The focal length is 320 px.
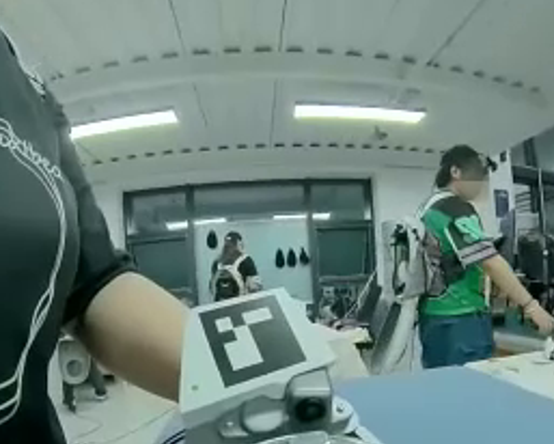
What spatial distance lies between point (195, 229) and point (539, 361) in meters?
4.42

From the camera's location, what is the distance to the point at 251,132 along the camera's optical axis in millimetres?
4144

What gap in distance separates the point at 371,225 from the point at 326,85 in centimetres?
226.7

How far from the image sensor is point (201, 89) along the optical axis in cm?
317.2

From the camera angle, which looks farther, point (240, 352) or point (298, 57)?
point (298, 57)

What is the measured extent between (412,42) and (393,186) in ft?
7.96

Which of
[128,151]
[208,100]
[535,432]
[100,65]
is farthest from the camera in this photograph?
[128,151]

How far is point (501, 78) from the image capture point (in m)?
2.79

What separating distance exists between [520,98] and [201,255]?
14.091 ft

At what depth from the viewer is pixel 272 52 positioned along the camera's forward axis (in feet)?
8.89

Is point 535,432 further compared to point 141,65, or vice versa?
point 141,65

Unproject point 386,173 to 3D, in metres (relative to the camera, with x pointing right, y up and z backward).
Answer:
(1.550, 0.747, -4.700)

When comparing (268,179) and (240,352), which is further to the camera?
(268,179)

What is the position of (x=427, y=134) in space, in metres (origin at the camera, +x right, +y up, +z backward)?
(1.899, 1.219, -4.138)

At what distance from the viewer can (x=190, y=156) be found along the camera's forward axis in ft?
15.08

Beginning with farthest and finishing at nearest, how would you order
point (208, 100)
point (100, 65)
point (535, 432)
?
1. point (208, 100)
2. point (100, 65)
3. point (535, 432)

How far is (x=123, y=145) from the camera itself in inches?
160.17

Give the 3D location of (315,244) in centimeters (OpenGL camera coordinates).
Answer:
(55.7, -31.4, -476.5)

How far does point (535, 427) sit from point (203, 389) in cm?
42.2

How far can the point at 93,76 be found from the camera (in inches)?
104.69

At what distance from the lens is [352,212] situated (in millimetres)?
4862

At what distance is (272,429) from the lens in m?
0.14

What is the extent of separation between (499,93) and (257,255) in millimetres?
3534
